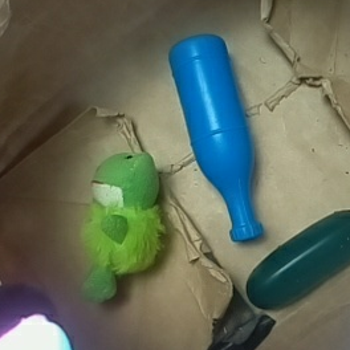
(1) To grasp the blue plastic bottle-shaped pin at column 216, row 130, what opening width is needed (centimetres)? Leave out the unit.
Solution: 3.1
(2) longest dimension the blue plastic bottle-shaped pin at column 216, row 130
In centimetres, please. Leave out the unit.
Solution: 11.2
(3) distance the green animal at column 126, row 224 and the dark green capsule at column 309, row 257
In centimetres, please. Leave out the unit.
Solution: 9.3
